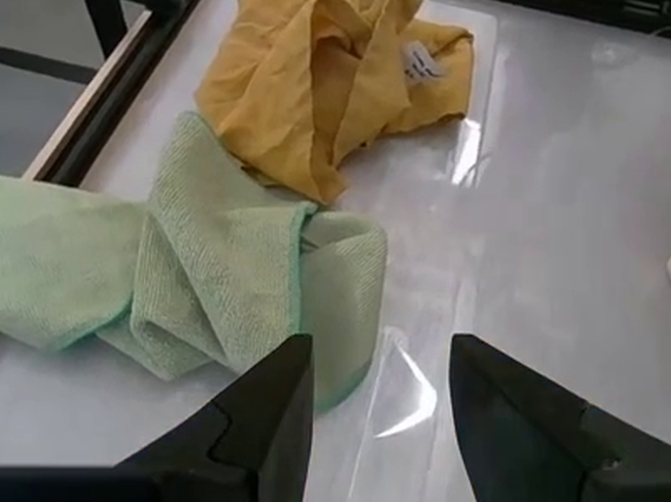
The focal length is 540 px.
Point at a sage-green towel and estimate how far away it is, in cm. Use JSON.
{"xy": [210, 270], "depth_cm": 30.2}
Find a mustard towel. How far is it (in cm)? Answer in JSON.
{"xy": [310, 89], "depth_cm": 36.9}
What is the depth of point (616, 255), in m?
0.40
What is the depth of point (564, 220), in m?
0.42
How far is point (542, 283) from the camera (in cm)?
38.7
